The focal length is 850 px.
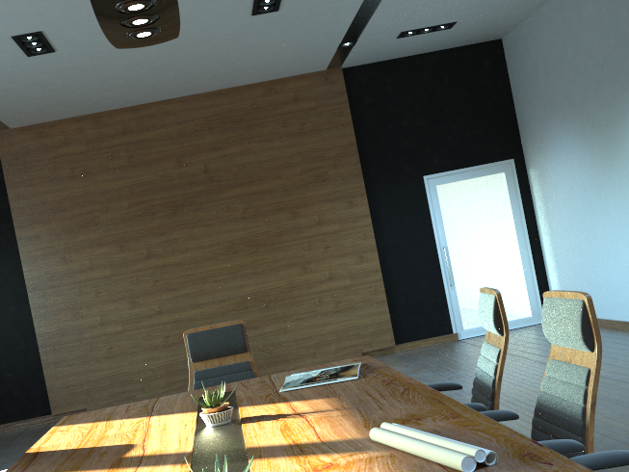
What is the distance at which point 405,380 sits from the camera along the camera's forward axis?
3816 mm

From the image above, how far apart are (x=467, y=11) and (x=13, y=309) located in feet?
21.2

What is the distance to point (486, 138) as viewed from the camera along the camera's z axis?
37.1 ft

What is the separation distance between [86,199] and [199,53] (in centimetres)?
275

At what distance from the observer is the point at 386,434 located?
263 cm

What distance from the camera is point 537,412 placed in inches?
130

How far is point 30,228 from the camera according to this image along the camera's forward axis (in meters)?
10.5

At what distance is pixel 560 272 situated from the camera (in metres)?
10.9

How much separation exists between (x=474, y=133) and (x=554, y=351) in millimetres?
8238

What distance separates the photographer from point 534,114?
1079 cm

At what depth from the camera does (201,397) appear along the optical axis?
450 cm

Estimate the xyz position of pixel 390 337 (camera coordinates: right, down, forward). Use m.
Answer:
(0.97, 1.30, 10.92)

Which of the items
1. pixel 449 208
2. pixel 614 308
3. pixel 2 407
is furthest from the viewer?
pixel 449 208

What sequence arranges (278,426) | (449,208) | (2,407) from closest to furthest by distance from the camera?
(278,426) < (2,407) < (449,208)

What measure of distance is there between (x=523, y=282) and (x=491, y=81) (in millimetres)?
2633

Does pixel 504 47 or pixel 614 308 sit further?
pixel 504 47

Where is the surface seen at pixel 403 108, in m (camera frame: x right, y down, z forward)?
(1.13, -1.63, 11.18)

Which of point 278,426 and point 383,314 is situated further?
point 383,314

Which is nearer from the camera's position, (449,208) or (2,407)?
(2,407)

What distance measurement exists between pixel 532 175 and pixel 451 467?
9.35 metres

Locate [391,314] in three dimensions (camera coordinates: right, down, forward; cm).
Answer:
(99, 101, 1104)

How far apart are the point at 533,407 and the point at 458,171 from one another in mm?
5232

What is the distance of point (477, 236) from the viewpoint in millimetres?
11244
